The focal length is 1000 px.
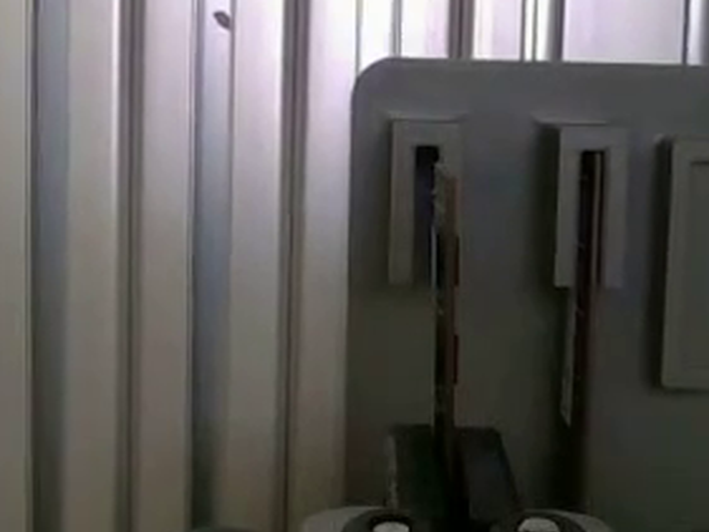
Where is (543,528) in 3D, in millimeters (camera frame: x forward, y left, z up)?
(126, -23, -32)

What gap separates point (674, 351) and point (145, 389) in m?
0.127

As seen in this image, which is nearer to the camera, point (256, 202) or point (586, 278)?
point (586, 278)

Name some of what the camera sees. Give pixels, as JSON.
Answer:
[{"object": "ram", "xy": [442, 301]}]

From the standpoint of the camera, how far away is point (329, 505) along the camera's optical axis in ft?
0.826

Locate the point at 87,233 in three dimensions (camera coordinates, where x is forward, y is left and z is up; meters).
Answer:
(0.243, 0.065, 0.008)

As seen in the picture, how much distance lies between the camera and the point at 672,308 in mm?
229

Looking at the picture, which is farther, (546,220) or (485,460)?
(546,220)

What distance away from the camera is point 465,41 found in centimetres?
23.5

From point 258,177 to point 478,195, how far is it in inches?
2.08

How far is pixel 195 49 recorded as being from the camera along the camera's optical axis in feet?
0.775

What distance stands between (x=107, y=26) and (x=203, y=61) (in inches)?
0.95

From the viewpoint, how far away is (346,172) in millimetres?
239

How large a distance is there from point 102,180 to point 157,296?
1.23 inches

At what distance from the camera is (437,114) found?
9.00 inches

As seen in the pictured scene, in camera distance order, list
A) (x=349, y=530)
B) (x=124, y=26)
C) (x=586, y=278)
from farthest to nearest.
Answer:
1. (x=124, y=26)
2. (x=586, y=278)
3. (x=349, y=530)

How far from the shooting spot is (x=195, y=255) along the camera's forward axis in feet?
0.801

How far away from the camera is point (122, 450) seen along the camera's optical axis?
25.1cm
